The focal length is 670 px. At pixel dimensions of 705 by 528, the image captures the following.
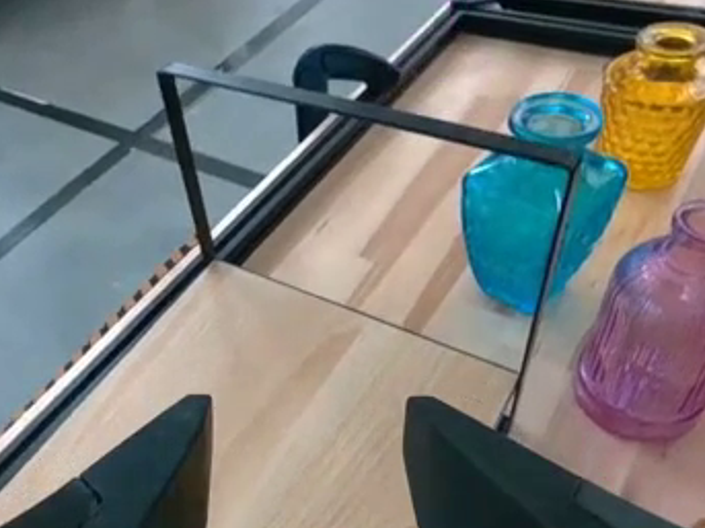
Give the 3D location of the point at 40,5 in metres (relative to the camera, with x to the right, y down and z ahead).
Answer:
(-1.461, -1.216, 3.014)

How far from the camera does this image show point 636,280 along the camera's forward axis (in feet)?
1.087

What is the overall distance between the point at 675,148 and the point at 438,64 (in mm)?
245

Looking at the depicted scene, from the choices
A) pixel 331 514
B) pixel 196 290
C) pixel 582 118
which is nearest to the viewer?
pixel 331 514

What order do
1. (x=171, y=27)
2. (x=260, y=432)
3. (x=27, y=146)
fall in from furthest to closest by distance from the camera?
(x=171, y=27) → (x=27, y=146) → (x=260, y=432)

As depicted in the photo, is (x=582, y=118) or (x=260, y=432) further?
(x=582, y=118)

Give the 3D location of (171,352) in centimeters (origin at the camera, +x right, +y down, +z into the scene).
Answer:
(-10.4, 5.1, 36.9)

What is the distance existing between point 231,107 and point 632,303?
208.0 cm

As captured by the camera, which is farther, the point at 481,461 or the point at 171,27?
the point at 171,27

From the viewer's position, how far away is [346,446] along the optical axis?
324 mm

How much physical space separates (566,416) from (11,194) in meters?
2.015

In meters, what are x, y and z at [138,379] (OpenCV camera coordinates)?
(-0.119, 0.064, 0.356)

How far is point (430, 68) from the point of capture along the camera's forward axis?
661 millimetres

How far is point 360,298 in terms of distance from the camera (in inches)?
17.85

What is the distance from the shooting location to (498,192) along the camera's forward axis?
15.13 inches

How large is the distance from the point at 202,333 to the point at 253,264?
111 mm

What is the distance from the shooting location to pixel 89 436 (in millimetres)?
331

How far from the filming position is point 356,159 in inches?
22.28

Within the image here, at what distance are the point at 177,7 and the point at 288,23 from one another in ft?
1.837

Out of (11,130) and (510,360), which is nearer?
(510,360)

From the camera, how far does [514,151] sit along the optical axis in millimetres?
263

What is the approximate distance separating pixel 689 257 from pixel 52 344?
1522 millimetres

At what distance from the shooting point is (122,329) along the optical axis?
420 millimetres
